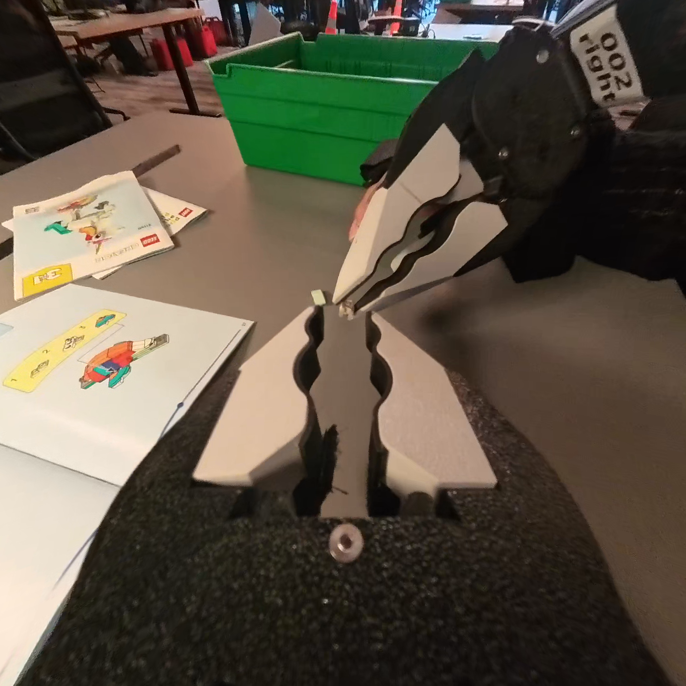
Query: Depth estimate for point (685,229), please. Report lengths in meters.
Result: approx. 0.231 m
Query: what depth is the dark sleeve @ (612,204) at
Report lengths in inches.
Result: approx. 9.7 in
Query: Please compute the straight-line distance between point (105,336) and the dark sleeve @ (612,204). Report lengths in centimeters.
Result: approx. 41.5 cm
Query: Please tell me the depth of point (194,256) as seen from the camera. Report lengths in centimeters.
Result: approx. 26.9 cm
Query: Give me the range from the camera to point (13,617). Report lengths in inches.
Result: approx. 4.4 in
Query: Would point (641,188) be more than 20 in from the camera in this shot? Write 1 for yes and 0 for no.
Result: 0
